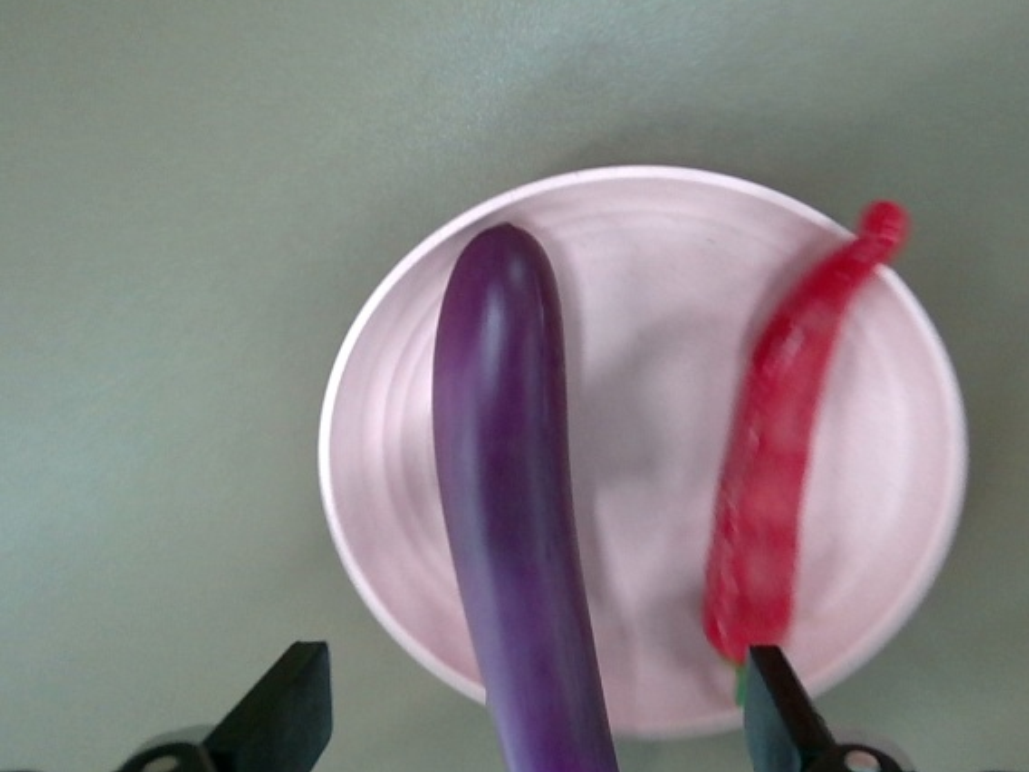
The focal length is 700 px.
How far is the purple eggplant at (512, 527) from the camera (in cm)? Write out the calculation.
Physical size ≈ 3.5 cm
Opposite edges: (449, 535), (573, 520)
Apparent size = √((573 − 449)² + (535 − 520)²) = 125 px
Distance from the camera = focal length × physical size ÷ apparent size = 700 × 3.5 ÷ 125 = 19.6 cm
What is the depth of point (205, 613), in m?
0.27
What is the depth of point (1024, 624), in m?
0.26
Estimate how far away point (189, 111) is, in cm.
20.4
